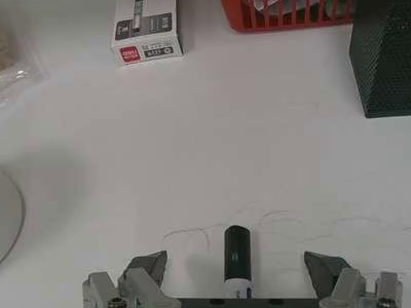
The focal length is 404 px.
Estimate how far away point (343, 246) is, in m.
0.23
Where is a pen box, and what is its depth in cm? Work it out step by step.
Position in the image: (148, 8)
Opposite edges: (117, 8), (176, 3)
Apparent size = √((176 − 117)² + (8 − 3)²) = 59 px
Physical size ≈ 5.6 cm
Depth = focal length × physical size / apparent size = 404 × 5.6 / 59 = 38.3 cm
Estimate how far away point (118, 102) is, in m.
0.33
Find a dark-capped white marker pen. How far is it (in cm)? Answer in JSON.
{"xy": [237, 253], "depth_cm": 22.3}
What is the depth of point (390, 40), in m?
0.23
